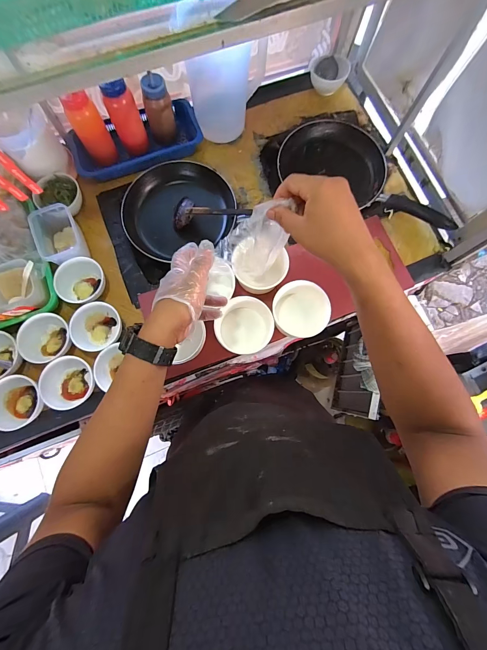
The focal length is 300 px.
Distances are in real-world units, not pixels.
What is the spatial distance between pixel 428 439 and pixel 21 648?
398 mm

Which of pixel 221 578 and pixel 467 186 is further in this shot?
pixel 467 186

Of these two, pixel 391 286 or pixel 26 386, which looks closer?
pixel 391 286

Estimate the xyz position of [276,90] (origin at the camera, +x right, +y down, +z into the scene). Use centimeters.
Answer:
(8.2, -57.5, 73.0)

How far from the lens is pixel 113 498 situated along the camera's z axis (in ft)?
1.188

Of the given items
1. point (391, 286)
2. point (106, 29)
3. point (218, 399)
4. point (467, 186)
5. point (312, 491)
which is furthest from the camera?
point (218, 399)

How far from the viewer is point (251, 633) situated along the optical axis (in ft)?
0.539

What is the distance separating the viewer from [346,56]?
71.5 cm

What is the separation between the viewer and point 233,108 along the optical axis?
65.2 cm

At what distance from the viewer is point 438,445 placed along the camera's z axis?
0.348 m

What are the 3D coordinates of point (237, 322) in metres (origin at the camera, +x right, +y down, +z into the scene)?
(-0.012, -0.006, 0.599)

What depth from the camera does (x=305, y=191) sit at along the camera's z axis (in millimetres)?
341

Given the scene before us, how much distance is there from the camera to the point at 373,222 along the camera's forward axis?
66.2 cm

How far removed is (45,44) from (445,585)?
863 mm

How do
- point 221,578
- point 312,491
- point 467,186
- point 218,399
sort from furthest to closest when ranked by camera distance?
point 218,399 > point 467,186 > point 312,491 > point 221,578

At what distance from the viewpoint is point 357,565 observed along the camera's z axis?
19.5 centimetres

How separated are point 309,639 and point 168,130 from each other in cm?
81.1

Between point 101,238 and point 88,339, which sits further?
point 101,238

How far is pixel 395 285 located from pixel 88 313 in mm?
529

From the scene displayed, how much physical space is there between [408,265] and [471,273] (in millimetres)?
1375

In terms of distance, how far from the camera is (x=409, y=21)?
569 millimetres

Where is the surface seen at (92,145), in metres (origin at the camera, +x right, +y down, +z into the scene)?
(-0.315, -0.375, 0.622)

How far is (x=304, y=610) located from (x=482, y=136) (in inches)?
28.38
